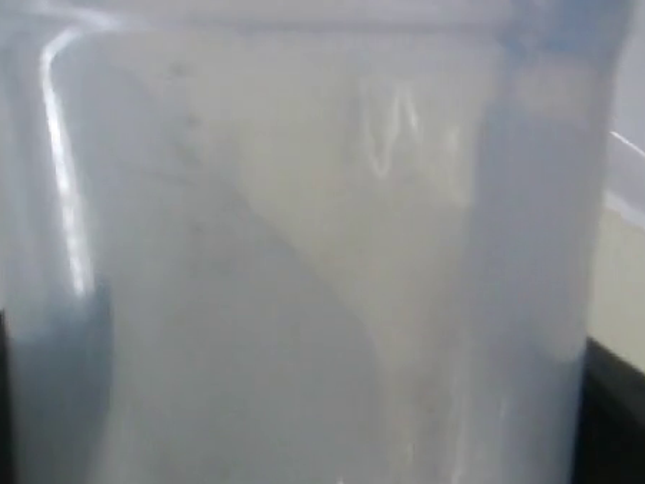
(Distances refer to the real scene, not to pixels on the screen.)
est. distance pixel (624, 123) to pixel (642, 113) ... 0.007 meters
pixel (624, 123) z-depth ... 0.205 meters
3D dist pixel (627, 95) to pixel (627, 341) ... 0.112 meters
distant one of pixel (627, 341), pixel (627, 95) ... pixel (627, 341)
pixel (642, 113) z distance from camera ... 0.198 meters
